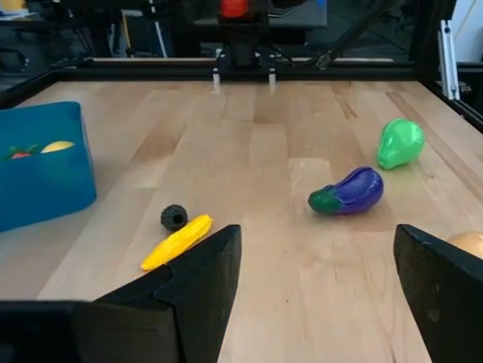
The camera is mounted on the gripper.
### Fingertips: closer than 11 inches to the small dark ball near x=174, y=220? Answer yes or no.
Yes

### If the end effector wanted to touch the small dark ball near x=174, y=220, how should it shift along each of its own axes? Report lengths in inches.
Left 4 inches, down 3 inches and forward 6 inches

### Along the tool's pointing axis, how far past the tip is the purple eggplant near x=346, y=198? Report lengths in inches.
7 inches

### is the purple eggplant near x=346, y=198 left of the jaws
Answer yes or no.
No

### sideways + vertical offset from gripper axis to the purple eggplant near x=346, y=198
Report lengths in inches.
Right 2 inches and down 2 inches

